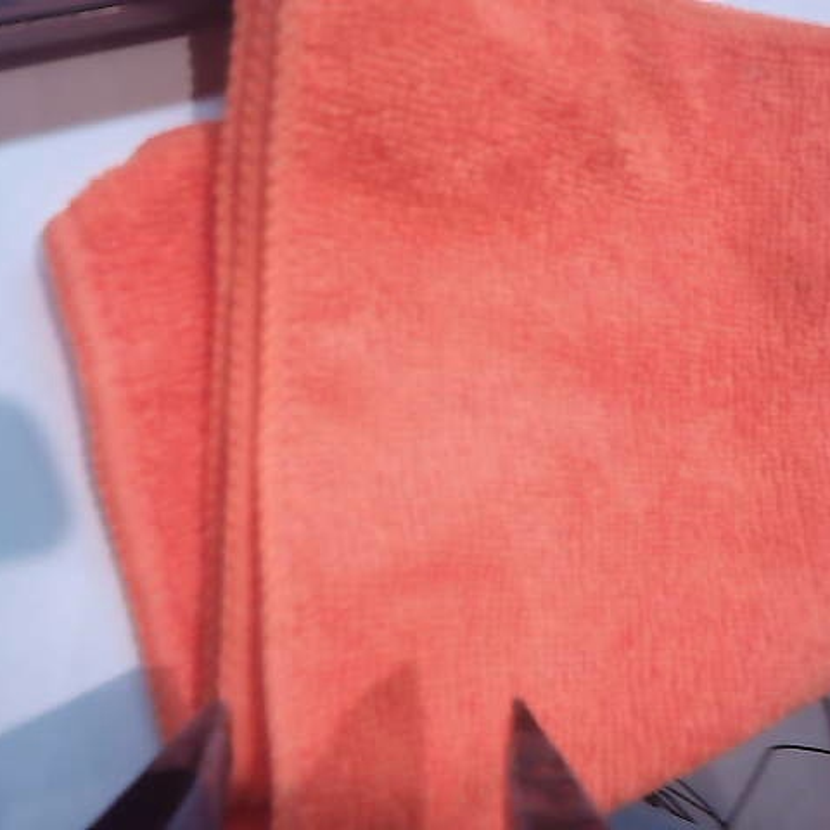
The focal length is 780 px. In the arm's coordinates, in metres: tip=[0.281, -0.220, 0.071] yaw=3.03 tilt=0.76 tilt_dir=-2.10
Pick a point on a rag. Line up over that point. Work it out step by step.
Rag: pixel (568, 396)
Going straight down, the gripper lands at: (325, 697)
Error right in the picture ≈ 0.046 m
Error up in the picture ≈ 0.050 m
Picture right, in the arm's axes = (cos(yaw), sin(yaw)) = (cos(3.03), sin(3.03)) = (-0.994, 0.111)
Picture up, in the arm's axes = (-sin(yaw), cos(yaw)) = (-0.111, -0.994)
Move = error right × picture right + error up × picture up = 0.046 × (-0.994, 0.111) + 0.050 × (-0.111, -0.994) = (-0.051, -0.045) m
Target = tip + move = (0.281, -0.220) + (-0.051, -0.045) = (0.230, -0.265) m
Length of the move = √((-0.051)² + (-0.045)²) = 0.068 m
Lined up before the move (within 0.02 m)? 0.068 ≥ 0.02, so no
